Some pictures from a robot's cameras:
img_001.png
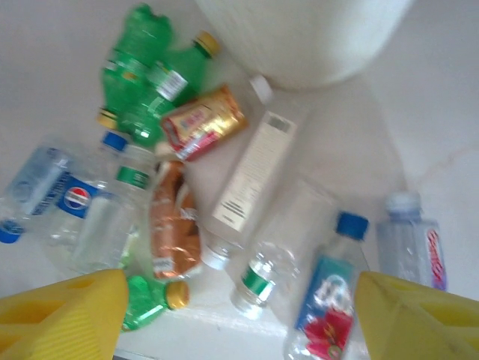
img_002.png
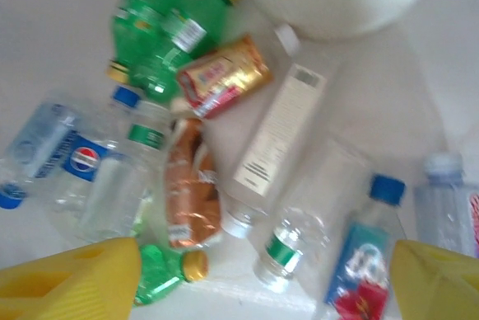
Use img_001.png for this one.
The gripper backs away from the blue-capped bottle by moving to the right.
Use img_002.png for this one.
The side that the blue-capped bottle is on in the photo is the left.
